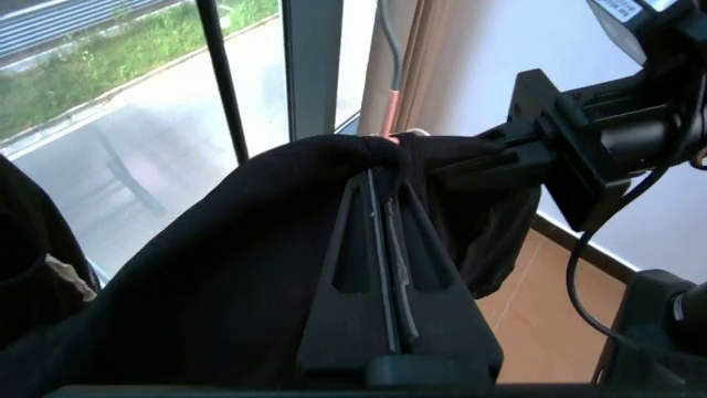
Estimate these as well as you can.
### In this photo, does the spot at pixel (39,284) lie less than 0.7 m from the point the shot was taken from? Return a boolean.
True

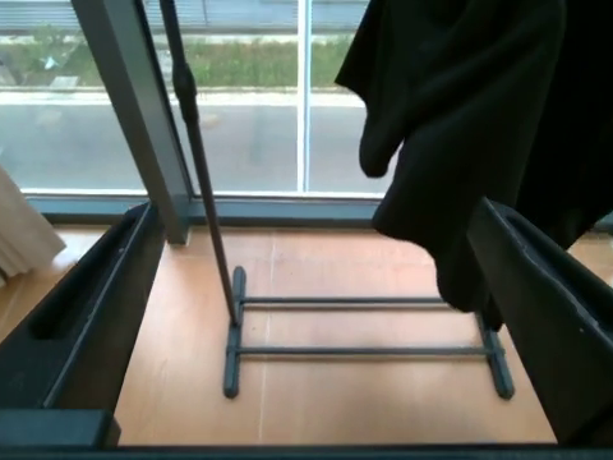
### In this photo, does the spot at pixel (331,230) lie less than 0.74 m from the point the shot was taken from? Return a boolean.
False

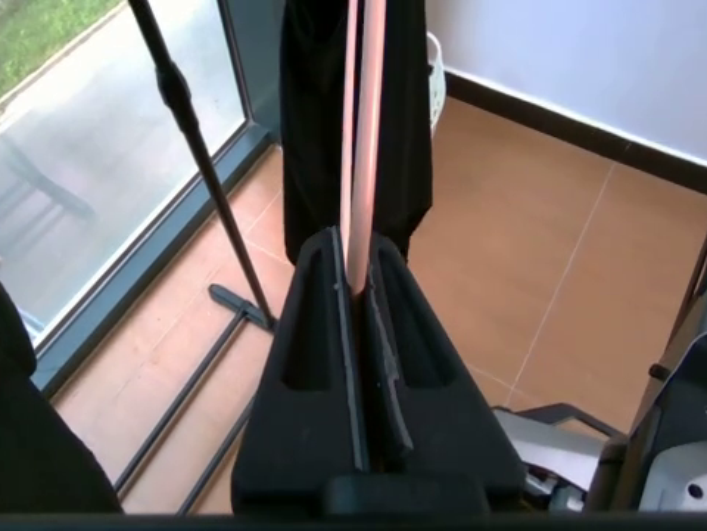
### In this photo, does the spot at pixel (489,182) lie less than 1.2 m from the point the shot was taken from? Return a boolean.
False

